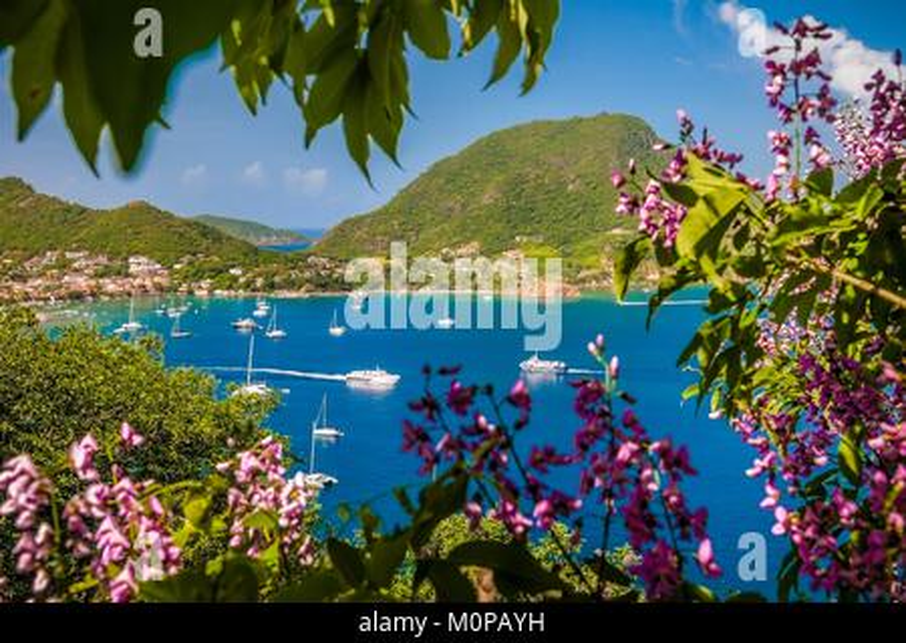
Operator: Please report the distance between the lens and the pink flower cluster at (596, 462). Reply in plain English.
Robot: Its depth is about 1.014 metres.
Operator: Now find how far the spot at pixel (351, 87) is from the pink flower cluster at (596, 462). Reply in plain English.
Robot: Estimated: 0.372 metres.
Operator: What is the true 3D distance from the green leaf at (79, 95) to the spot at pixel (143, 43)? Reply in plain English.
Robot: Around 0.068 metres, point to point.
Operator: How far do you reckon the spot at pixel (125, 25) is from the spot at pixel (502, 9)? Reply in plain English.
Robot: Just about 0.309 metres.
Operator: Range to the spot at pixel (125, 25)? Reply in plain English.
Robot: That's 0.992 metres.
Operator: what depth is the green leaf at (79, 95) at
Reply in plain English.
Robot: About 0.996 metres.
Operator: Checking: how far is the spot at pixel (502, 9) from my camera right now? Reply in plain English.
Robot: Close to 1.019 metres.
